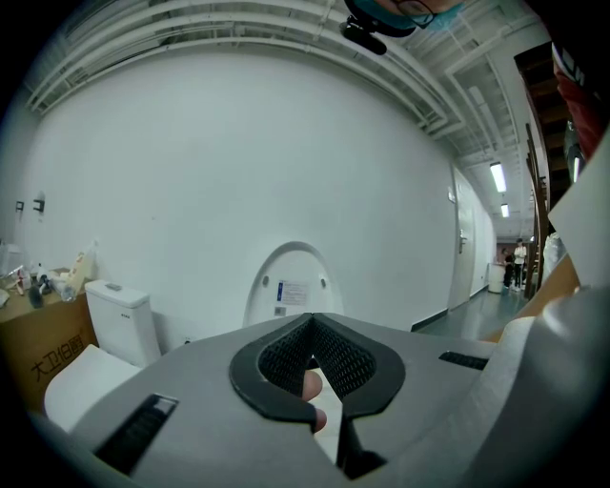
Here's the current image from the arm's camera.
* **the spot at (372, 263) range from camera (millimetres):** 859
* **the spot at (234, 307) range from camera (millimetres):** 616
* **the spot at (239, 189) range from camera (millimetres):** 629
